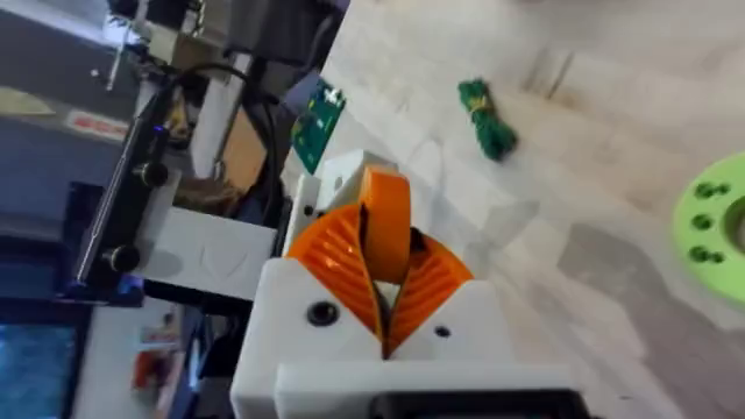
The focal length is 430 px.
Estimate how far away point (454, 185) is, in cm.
46.3
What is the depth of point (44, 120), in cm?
279.4
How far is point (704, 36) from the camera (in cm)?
28.8
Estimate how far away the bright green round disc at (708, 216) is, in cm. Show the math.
True size ≈ 6.9 cm
Edge pixels: (708, 168), (708, 286)
Size in pixels = 286 - 168 = 118 px
Distance from the camera = focal length * true size / size in pixels = 430 * 6.9 / 118 = 25.1 cm
